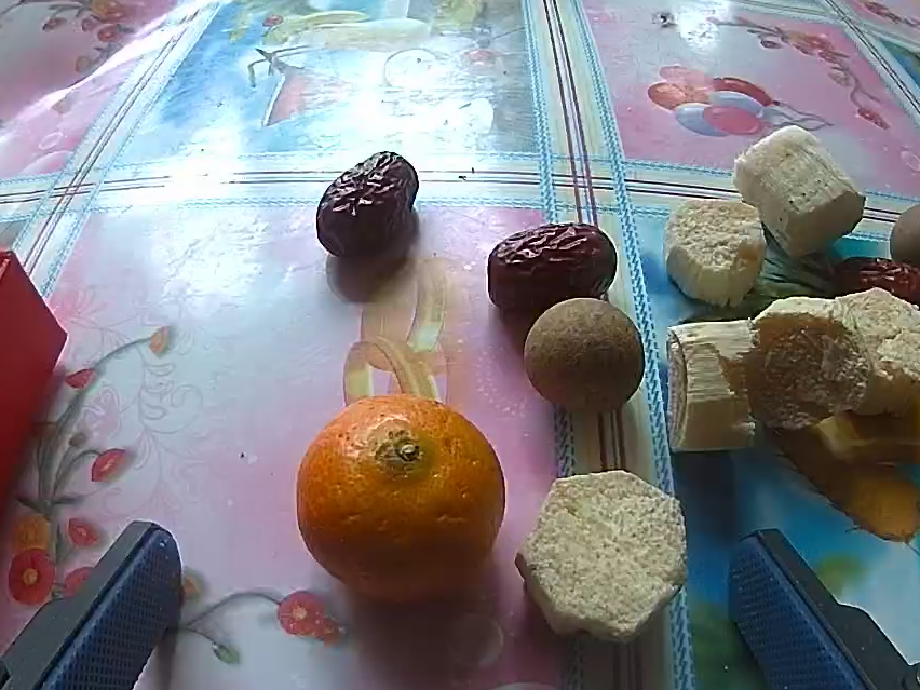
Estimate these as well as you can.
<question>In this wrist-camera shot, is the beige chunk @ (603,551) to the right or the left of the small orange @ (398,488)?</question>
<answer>Right.</answer>
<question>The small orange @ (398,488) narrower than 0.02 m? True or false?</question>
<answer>False.</answer>
